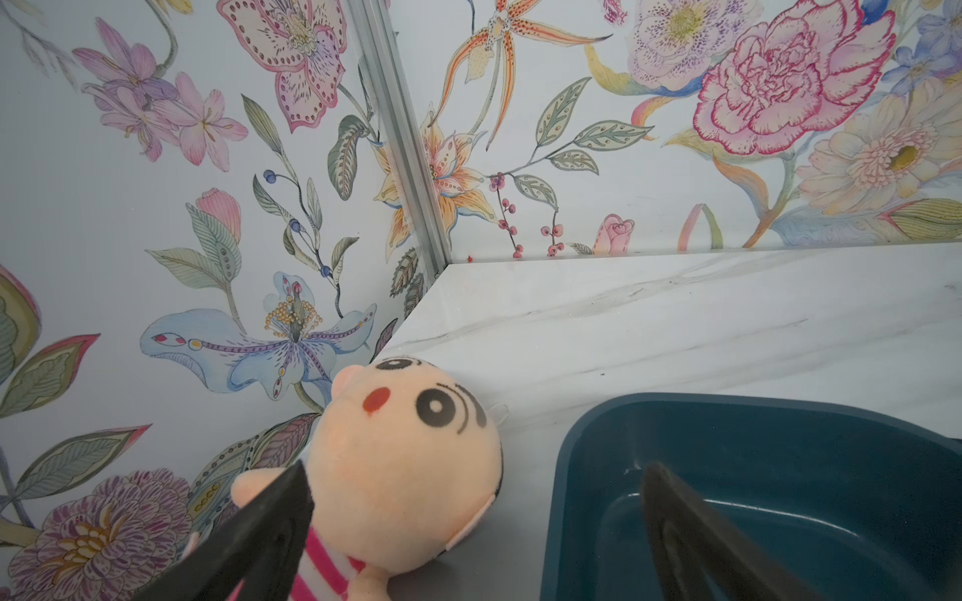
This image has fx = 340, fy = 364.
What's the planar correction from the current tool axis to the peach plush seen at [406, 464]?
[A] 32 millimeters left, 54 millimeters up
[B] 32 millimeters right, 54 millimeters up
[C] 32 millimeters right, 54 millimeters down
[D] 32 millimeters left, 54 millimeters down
[D] 32 millimeters left, 54 millimeters down
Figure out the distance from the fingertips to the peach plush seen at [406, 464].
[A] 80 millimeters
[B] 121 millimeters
[A] 80 millimeters
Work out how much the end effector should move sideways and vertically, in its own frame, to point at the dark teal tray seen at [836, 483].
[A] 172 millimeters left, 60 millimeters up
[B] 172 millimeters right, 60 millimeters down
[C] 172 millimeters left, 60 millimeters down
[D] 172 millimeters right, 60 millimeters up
[B] 172 millimeters right, 60 millimeters down
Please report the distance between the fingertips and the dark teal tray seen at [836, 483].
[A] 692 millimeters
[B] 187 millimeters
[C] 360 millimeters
[B] 187 millimeters
